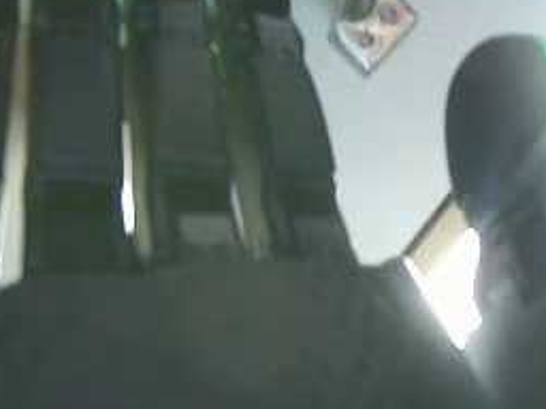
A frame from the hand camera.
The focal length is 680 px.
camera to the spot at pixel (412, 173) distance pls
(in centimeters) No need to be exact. Approx. 23 cm.
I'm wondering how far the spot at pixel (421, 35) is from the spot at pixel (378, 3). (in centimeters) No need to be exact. Approx. 2 cm.
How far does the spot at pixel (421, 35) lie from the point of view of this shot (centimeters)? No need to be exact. Approx. 23 cm.
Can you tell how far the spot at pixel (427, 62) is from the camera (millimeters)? Approx. 234 mm.
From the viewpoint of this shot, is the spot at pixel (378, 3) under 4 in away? No.
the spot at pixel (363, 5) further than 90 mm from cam Yes.
